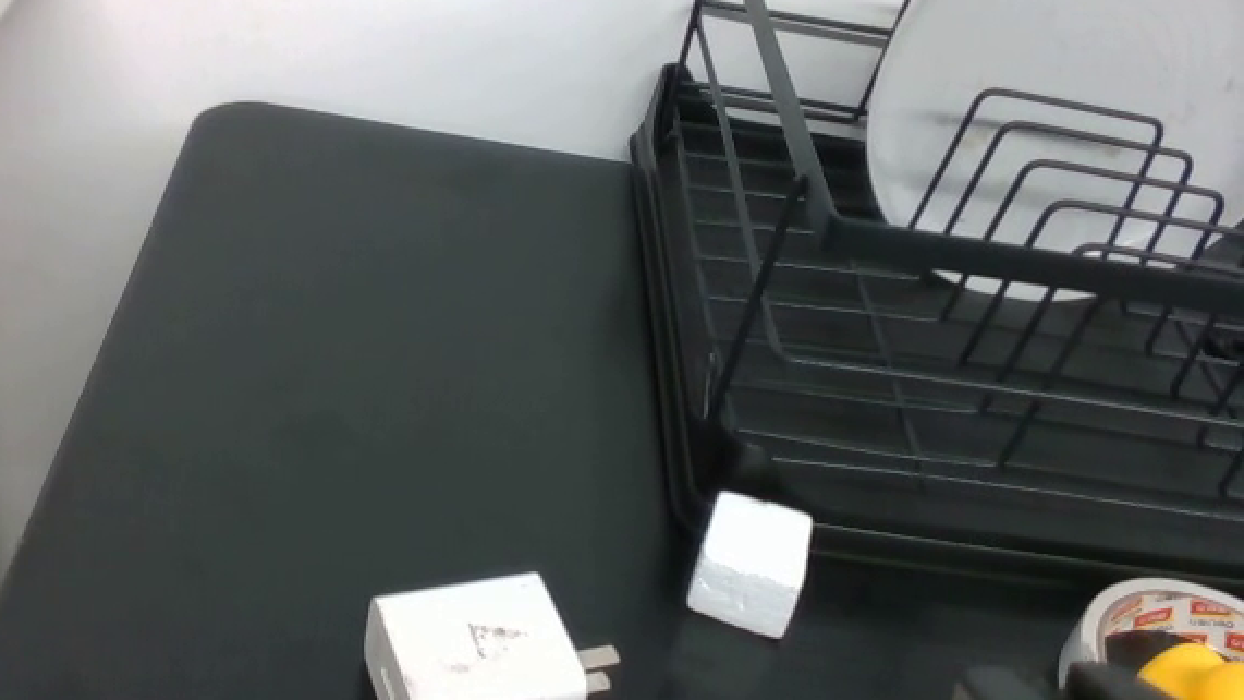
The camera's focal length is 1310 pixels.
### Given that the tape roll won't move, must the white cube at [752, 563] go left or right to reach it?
right

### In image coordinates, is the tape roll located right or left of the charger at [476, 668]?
right

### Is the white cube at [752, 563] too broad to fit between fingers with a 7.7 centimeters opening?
no

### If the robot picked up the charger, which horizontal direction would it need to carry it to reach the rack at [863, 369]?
right

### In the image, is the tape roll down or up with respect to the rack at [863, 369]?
down

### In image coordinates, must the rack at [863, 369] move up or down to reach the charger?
down

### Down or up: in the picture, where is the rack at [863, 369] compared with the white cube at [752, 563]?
up

